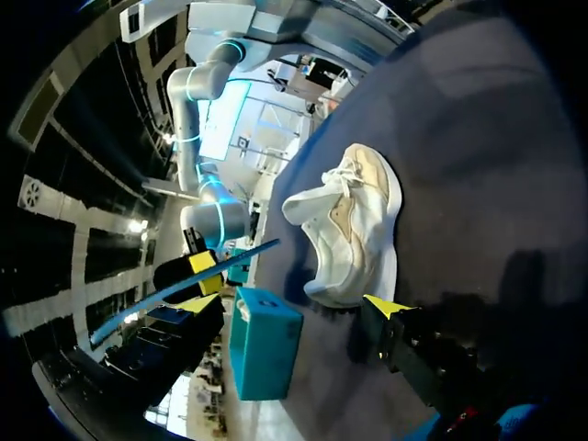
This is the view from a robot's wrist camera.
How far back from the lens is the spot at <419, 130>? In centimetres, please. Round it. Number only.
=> 24
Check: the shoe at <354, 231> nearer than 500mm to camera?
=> yes
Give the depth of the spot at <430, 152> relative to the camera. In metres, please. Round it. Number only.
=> 0.22
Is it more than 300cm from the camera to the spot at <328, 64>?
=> no
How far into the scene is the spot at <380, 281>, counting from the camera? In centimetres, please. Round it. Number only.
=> 23
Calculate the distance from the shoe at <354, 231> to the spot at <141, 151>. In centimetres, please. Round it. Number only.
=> 697
